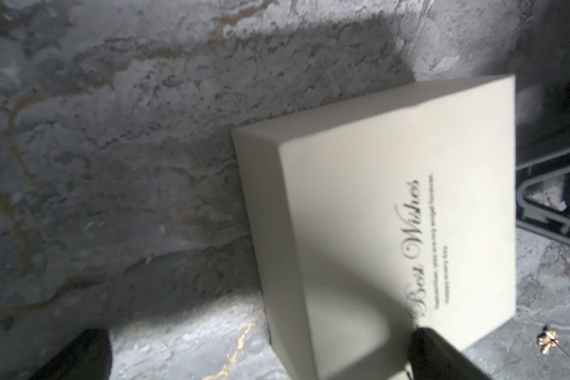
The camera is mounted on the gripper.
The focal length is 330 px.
L/R offset to the earrings at <549, 339> from the tips? Roughly is fine. Say it as you would aloud.
Answer: seventeen centimetres right
How much farther forward along the gripper's pointing direction is the earrings at <549, 339> than the fingertips? Roughly is fine. Say it as you would aloud.
Answer: seven centimetres
The upright cream box at <355, 217> — how much sideways and how much up or down to line up? Roughly is fine. Say it as you would aloud.
Answer: two centimetres right, four centimetres up
